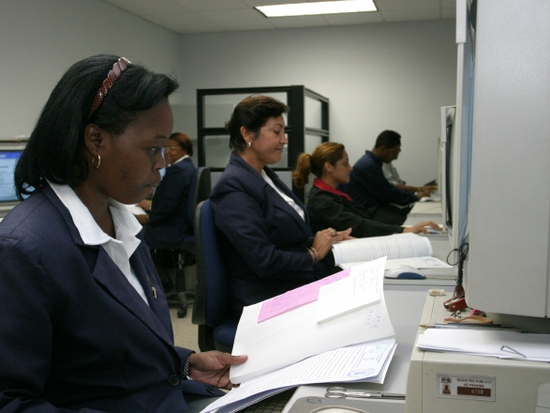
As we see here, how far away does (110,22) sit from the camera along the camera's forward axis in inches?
210

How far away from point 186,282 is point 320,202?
1.76 m

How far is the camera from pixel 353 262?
1.77 m

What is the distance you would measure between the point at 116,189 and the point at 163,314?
253mm

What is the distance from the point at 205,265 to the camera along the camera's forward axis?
1758 mm

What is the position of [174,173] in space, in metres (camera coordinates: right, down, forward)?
(-0.64, -0.21, 3.73)

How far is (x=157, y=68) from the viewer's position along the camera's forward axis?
6269 millimetres

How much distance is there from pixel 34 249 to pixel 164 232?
2929mm

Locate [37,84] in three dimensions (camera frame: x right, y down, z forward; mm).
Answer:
(-1782, -916, 4332)

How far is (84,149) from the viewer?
0.92 m

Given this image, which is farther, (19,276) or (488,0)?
(19,276)

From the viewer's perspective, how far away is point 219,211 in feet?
5.89

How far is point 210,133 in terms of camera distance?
4813mm

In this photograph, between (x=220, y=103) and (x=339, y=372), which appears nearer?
(x=339, y=372)

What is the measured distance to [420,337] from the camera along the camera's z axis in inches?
27.5

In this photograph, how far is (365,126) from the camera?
21.7 feet

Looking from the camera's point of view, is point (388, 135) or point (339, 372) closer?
point (339, 372)

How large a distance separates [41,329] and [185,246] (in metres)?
2.98

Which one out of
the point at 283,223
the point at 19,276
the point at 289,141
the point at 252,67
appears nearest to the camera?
the point at 19,276

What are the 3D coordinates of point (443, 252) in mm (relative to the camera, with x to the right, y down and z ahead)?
(585, 158, 2057)

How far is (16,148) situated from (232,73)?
390cm

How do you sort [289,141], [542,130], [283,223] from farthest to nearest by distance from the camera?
[289,141] > [283,223] > [542,130]

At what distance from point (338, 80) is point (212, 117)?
219 cm
